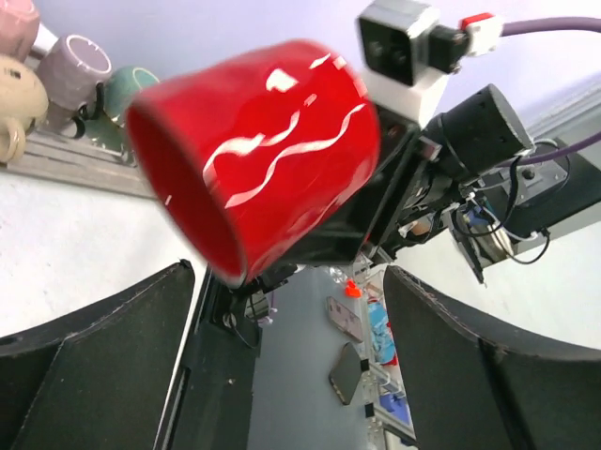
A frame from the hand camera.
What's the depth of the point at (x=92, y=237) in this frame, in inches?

About 20.9 inches from the camera.

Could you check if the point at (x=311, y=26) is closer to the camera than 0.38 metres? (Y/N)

N.

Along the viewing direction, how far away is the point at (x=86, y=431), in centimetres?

About 7.6 centimetres.

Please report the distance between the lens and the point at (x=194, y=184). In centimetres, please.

Maybe 16.9 centimetres.

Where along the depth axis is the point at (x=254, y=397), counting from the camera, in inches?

Its depth is about 25.0 inches.

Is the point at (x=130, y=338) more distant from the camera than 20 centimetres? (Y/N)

N.

